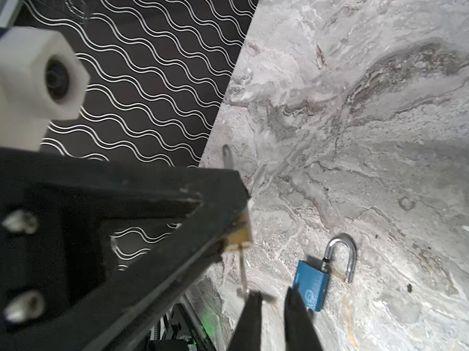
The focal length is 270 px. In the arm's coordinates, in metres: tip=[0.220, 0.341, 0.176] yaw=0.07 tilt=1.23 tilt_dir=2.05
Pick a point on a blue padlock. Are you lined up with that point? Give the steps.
Blue padlock: at (312, 280)
Spot straight below the gripper: (447, 321)
Error right in the image ≈ -0.108 m
Error up in the image ≈ 0.038 m
Image right, in the arm's axes = (cos(yaw), sin(yaw)) = (cos(0.07), sin(0.07)) = (0.998, 0.070)
Image up, in the arm's axes = (-sin(yaw), cos(yaw)) = (-0.070, 0.998)
Move = error right × image right + error up × image up = -0.108 × (0.998, 0.070) + 0.038 × (-0.070, 0.998) = (-0.110, 0.030) m
Goal = tip + move = (0.220, 0.341) + (-0.110, 0.030) = (0.110, 0.371) m
Distance to move = √((-0.110)² + 0.030²) = 0.114 m
Lined up (within 0.02 m)? 0.114 ≥ 0.02, so no
